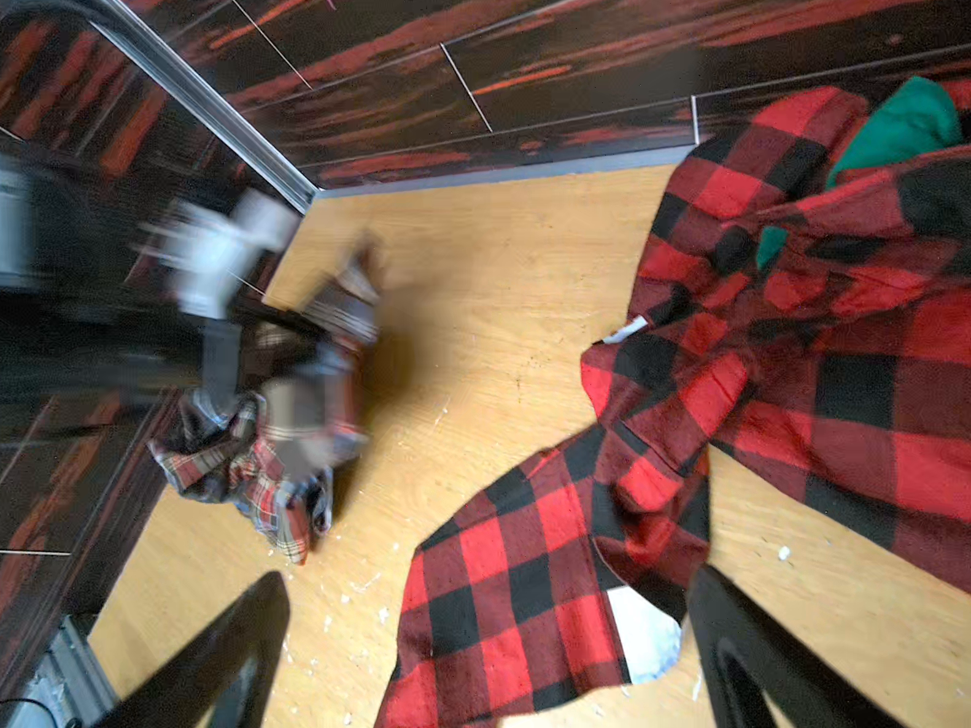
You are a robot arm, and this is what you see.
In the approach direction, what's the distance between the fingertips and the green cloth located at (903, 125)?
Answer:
10.0 inches
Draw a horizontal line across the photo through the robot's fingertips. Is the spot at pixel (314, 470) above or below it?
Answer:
above
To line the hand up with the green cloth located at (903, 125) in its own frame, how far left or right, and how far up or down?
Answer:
right 11.6 inches and up 3.6 inches
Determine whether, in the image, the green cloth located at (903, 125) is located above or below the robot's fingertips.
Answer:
above
